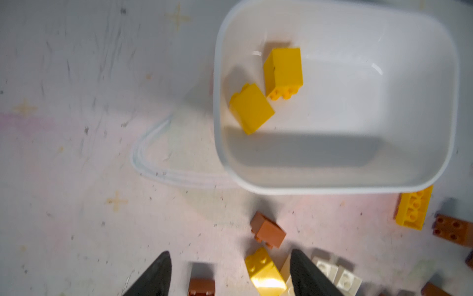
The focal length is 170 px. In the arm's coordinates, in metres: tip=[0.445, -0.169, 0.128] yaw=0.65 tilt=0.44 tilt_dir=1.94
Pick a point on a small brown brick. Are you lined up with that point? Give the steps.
Small brown brick: pixel (268, 232)
Spot straight below the gripper: (216, 200)
Offset right in the image ≈ 0.057 m
Offset up in the image ≈ -0.029 m
Image right, in the arm's axes = (cos(yaw), sin(yaw)) = (cos(0.65), sin(0.65)) = (0.796, 0.605)
Image up, in the arm's axes = (-sin(yaw), cos(yaw)) = (-0.605, 0.796)
Move = offset right × image right + offset up × image up = 0.057 × (0.796, 0.605) + (-0.029) × (-0.605, 0.796) = (0.063, 0.011) m
Goal = tip + move = (0.445, -0.169) + (0.063, 0.011) = (0.508, -0.158) m
Distance to move = √(0.063² + 0.011²) = 0.064 m
Lined up (within 0.02 m)? 0.064 ≥ 0.02, so no
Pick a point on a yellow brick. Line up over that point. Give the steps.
Yellow brick: pixel (283, 64)
Spot straight below the gripper: (216, 200)
Offset right in the image ≈ 0.071 m
Offset up in the image ≈ 0.146 m
Image right, in the arm's axes = (cos(yaw), sin(yaw)) = (cos(0.65), sin(0.65)) = (0.796, 0.605)
Image up, in the arm's axes = (-sin(yaw), cos(yaw)) = (-0.605, 0.796)
Move = offset right × image right + offset up × image up = 0.071 × (0.796, 0.605) + 0.146 × (-0.605, 0.796) = (-0.032, 0.159) m
Goal = tip + move = (0.445, -0.169) + (-0.032, 0.159) = (0.413, -0.010) m
Distance to move = √((-0.032)² + 0.159²) = 0.162 m
Lined up before the move (within 0.02 m)? 0.162 ≥ 0.02, so no
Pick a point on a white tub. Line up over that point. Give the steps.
White tub: pixel (362, 134)
Spot straight below the gripper: (216, 200)
Offset right in the image ≈ 0.200 m
Offset up in the image ≈ 0.081 m
Image right, in the arm's axes = (cos(yaw), sin(yaw)) = (cos(0.65), sin(0.65)) = (0.796, 0.605)
Image up, in the arm's axes = (-sin(yaw), cos(yaw)) = (-0.605, 0.796)
Move = offset right × image right + offset up × image up = 0.200 × (0.796, 0.605) + 0.081 × (-0.605, 0.796) = (0.110, 0.185) m
Goal = tip + move = (0.445, -0.169) + (0.110, 0.185) = (0.555, 0.016) m
Distance to move = √(0.110² + 0.185²) = 0.215 m
Lined up before the move (within 0.02 m)? 0.215 ≥ 0.02, so no
